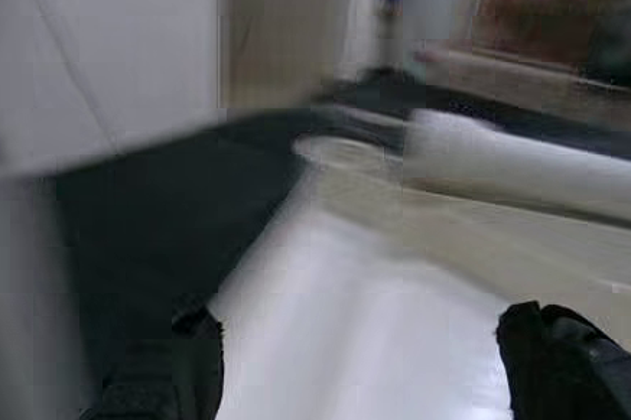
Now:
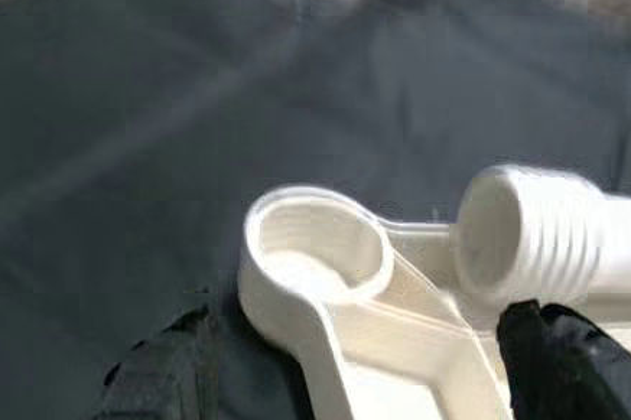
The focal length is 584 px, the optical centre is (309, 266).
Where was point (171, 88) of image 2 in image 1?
[273, 184]
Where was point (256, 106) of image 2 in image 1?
hidden
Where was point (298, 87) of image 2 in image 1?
hidden
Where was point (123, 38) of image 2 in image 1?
[238, 158]
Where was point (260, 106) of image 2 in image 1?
hidden
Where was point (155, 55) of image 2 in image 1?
[261, 166]
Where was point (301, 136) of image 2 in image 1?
hidden
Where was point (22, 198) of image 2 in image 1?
[166, 244]
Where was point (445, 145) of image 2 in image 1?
hidden
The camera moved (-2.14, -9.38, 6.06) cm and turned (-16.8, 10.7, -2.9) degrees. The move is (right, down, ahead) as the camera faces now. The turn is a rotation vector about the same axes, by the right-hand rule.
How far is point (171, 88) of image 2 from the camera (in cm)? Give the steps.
In image 1: (273, 184)
Lens distortion: small
Without the rotation = (273, 184) rotated by (16.8, -10.7, 2.9) degrees = (161, -15)
Parallax in y = -15 - 88 = -103 px
Pixels from centre = -15 - 266 = -281 px
Depth = (focal length * move down - pixels from centre * move ahead) / parallax = (584 * (-9.38) - (-281) * 6.06) / (-103) = (-5477.92 - (-1702.86)) / (-103) = -3775.06 / (-103) = 36.7 cm
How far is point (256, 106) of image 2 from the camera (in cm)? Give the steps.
In image 1: hidden, so can't triangulate
Estimated depth ~ 37.3 cm
